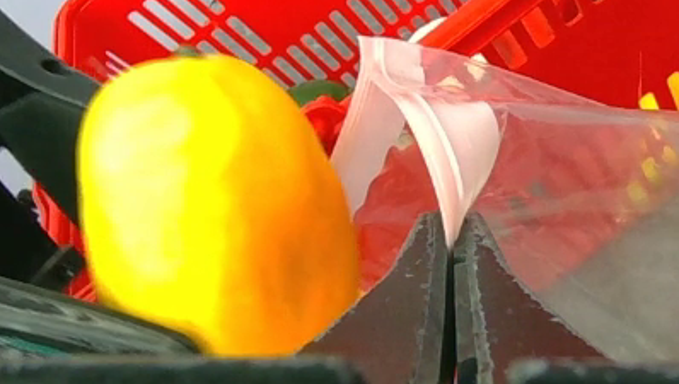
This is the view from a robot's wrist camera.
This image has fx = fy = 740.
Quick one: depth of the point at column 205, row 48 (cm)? 58.9 cm
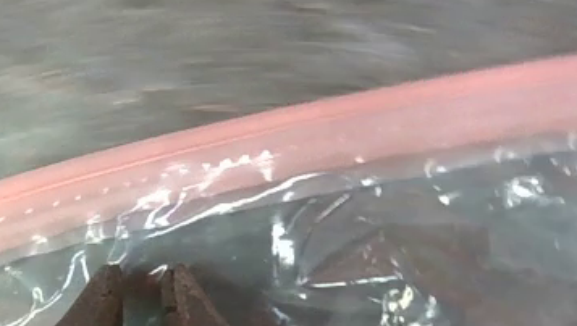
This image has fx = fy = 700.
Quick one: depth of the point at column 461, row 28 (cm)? 16.1 cm
